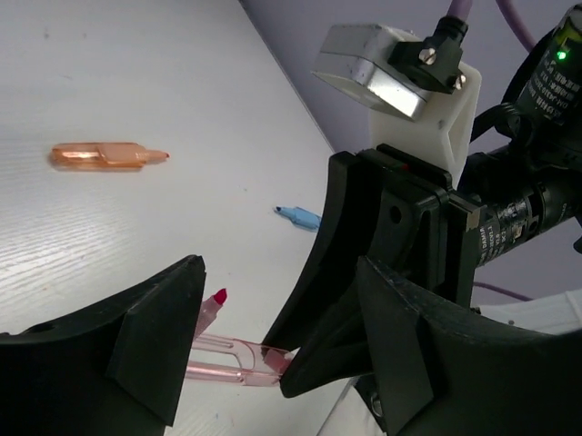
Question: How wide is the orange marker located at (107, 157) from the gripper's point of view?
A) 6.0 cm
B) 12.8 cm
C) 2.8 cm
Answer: C) 2.8 cm

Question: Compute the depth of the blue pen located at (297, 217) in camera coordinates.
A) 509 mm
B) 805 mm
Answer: A) 509 mm

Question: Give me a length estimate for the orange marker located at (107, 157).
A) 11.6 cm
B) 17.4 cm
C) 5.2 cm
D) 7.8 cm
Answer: A) 11.6 cm

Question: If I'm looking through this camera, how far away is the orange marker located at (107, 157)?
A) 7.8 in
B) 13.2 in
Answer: B) 13.2 in

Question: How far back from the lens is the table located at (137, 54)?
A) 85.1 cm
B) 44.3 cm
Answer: B) 44.3 cm

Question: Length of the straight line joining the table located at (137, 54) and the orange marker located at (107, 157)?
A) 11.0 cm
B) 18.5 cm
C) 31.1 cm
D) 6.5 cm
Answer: B) 18.5 cm

